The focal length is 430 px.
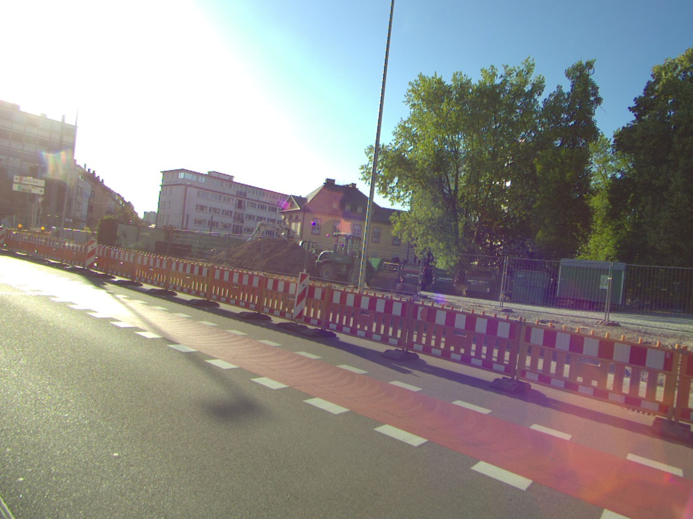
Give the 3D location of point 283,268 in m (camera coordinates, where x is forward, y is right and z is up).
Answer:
(24.77, -3.57, -0.47)

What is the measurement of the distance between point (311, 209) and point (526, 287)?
4874 cm

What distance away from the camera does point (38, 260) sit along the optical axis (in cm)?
2041

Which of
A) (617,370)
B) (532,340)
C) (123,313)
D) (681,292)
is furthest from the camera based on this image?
(681,292)

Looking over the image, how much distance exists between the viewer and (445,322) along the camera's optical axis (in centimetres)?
784

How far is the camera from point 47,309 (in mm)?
8621

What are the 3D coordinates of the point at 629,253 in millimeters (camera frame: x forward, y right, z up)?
(28566, 19446, 408)

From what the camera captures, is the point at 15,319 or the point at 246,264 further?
the point at 246,264

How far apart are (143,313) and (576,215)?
3042 centimetres

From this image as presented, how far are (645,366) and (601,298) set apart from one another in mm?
22723

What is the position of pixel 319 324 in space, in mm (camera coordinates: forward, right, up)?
(9755, -599, -1416)

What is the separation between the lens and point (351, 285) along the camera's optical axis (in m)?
20.2

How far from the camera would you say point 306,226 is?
72301mm

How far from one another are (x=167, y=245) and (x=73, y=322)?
1111 inches

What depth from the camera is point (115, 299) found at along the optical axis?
11.3 metres

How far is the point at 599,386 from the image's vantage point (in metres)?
7.36

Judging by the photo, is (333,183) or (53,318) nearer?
(53,318)

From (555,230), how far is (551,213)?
1211mm

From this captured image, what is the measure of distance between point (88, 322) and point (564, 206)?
34.1 m

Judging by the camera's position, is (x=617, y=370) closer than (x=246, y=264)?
Yes

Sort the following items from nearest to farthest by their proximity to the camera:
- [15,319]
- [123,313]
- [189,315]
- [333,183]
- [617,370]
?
[15,319] < [617,370] < [123,313] < [189,315] < [333,183]

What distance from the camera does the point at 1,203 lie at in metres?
76.7

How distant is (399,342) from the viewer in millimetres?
8436
